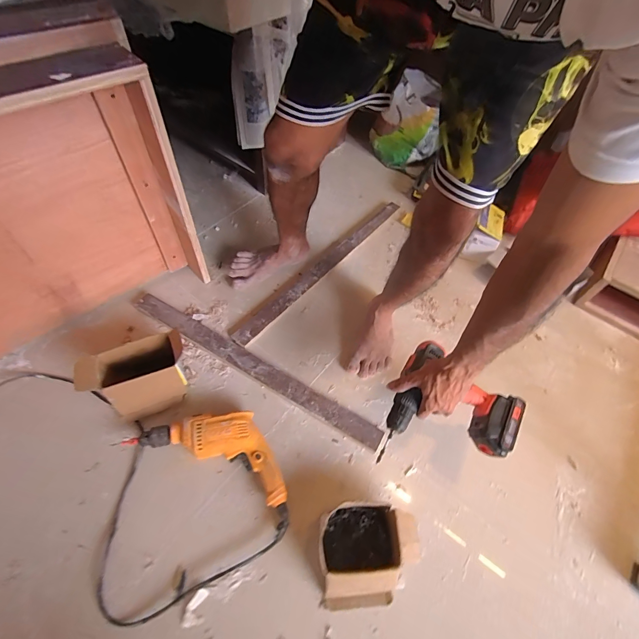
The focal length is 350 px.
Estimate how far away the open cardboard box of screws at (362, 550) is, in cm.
62.5
